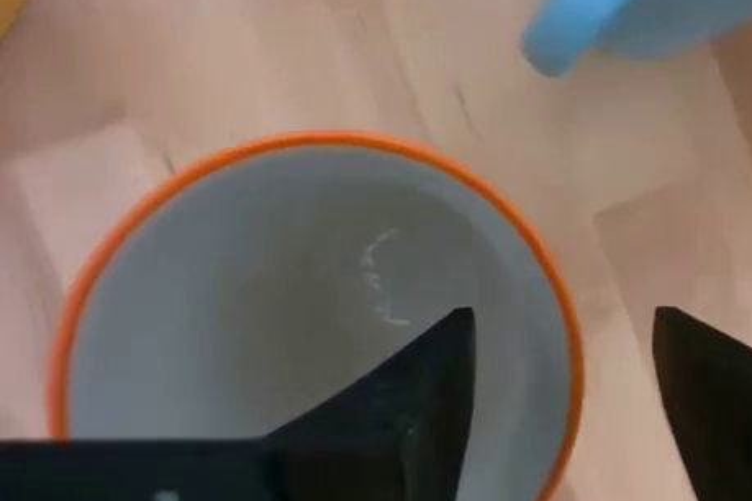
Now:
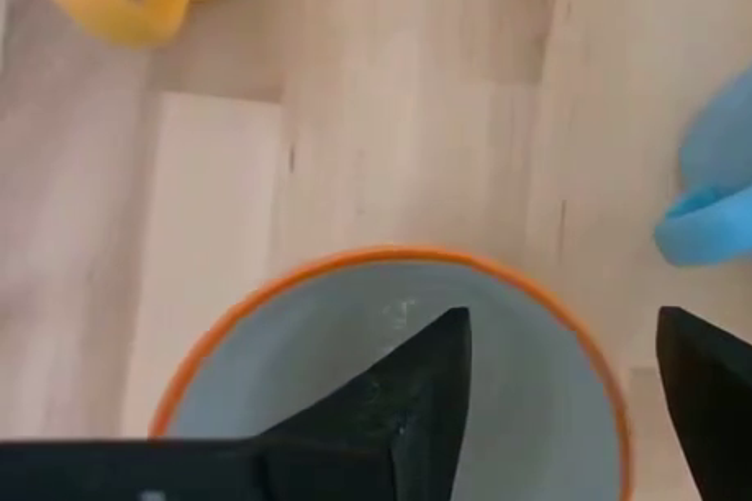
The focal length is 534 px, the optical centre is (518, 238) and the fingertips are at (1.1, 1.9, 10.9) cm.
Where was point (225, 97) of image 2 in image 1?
[71, 139]
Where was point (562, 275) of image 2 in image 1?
[492, 161]
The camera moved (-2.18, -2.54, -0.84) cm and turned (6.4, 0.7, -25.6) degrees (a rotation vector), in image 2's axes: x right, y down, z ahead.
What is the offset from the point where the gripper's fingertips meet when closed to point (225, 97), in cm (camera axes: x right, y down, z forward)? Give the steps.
Same point in image 1: (71, 139)
Lens distortion: small
With the camera's turn undone = (71, 139) rotated by (-6.4, -0.7, 25.6) degrees = (147, 18)
Parallax in y = 18 - 97 = -79 px
Pixels from centre = 18 - 238 = -220 px
Depth = (focal length * move down - pixels from centre * move ahead) / parallax = (534 * (-2.54) - (-220) * (-0.84)) / (-79) = (-1356.36 - 184.8) / (-79) = -1541.16 / (-79) = 19.5 cm
Right of the camera = (x - centre x) * depth / focal length = (225 - 518) * 19.5 / 534 = -10.7 cm
Down from the camera = (y - centre y) * depth / focal length = (97 - 238) * 19.5 / 534 = -5.1 cm
Offset = (right, down, depth) - fingertips = (-10.7, -5.1, 19.5) - (1.1, 1.9, 10.9) = (-11.8, -7.0, 8.6) cm
Between the fingers? no
